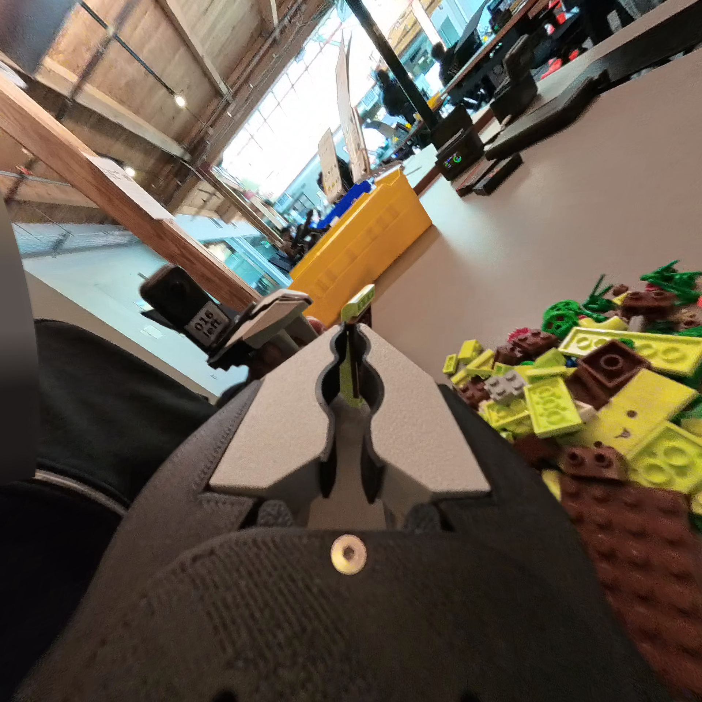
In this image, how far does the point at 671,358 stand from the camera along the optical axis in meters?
0.112

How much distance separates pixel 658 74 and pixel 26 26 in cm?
261.4

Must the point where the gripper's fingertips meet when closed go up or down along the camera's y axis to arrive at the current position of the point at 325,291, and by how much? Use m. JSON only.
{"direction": "up", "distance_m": 0.089}

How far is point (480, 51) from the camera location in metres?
1.870

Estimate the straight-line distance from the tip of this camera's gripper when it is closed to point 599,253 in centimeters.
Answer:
17.0

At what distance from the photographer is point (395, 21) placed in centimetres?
456.3

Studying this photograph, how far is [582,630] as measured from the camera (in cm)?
4.2

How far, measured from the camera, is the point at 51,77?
95.66 inches

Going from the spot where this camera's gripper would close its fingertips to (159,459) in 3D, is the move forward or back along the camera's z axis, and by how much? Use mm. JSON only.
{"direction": "forward", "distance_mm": 93}

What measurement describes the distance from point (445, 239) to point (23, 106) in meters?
2.217

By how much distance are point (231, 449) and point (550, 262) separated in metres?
0.244

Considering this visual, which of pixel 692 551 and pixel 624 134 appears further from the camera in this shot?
pixel 624 134

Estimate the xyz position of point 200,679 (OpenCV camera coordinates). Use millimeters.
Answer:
(-19, 42, 38)

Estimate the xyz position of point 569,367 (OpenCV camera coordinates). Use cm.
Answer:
(10.1, 0.8, 13.5)

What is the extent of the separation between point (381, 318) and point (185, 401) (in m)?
0.248

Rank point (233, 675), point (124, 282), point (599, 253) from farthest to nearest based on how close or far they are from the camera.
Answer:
point (124, 282)
point (599, 253)
point (233, 675)

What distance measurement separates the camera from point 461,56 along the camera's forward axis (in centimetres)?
279.2

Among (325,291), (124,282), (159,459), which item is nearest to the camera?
(159,459)

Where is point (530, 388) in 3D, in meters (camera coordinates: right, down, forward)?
(0.085, 0.018, 0.140)

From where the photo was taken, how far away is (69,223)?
155.07 inches

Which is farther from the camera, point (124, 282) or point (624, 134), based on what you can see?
point (124, 282)

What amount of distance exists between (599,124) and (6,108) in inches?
93.14

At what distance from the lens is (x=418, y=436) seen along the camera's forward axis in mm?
76

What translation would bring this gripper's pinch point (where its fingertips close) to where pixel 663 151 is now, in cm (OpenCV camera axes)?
(21.9, -12.5, 5.3)

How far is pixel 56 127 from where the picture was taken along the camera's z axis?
151.4cm

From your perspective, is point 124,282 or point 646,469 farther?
point 124,282

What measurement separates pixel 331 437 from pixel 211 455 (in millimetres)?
29
